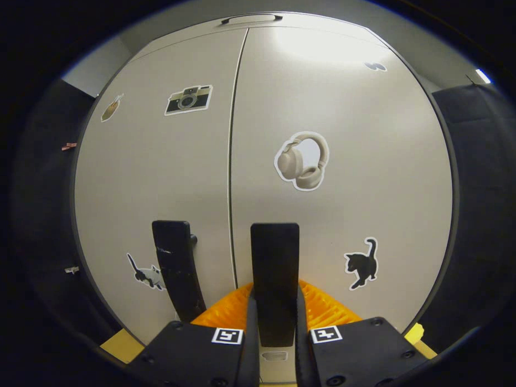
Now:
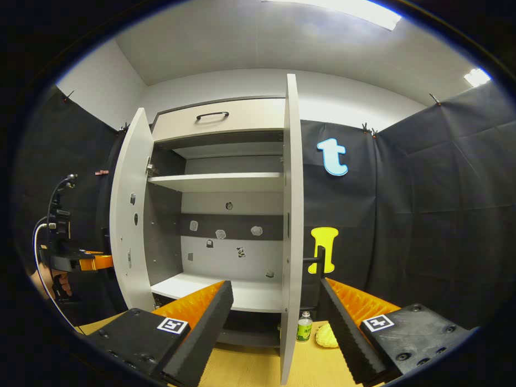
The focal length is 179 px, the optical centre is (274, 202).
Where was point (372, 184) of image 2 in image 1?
hidden
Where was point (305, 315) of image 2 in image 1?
hidden
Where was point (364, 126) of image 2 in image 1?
hidden
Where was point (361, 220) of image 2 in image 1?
hidden
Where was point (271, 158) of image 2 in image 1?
hidden
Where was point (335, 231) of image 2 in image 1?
hidden
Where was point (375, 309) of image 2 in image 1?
on the gripper
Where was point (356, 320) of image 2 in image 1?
on the gripper
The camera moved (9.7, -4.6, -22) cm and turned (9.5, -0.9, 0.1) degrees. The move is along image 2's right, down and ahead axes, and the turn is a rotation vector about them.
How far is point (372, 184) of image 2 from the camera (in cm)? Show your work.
Same point in image 1: hidden, so can't triangulate
Depth by eye: about 87.8 cm
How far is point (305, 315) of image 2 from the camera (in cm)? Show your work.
Same point in image 1: hidden, so can't triangulate
Depth by eye: about 52.6 cm
